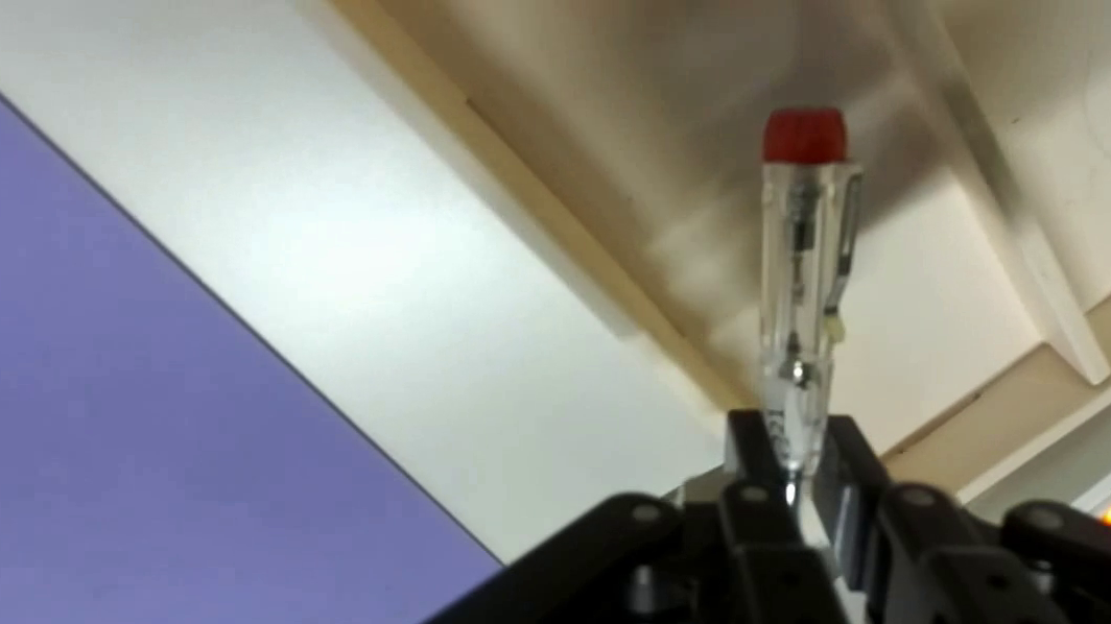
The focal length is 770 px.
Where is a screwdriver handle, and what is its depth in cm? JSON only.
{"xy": [799, 270], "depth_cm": 15.1}
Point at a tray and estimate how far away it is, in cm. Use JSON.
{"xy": [549, 205], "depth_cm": 18.9}
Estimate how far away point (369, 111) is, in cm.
17.0
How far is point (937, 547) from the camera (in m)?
0.107
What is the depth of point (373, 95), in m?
0.168
